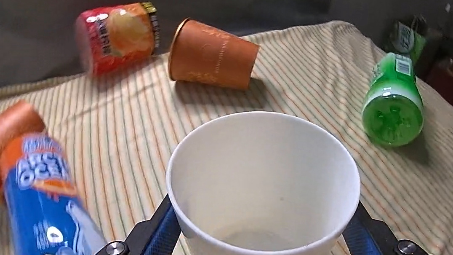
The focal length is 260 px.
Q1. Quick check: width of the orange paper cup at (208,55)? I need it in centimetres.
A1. Roughly 5.7 centimetres.

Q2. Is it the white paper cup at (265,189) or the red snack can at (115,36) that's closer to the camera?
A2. The white paper cup.

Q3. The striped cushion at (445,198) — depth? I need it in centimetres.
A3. Roughly 21.1 centimetres.

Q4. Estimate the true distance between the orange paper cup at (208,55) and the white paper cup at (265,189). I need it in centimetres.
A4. Roughly 15.7 centimetres.

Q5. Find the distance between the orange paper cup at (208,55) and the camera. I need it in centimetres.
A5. Roughly 24.6 centimetres.

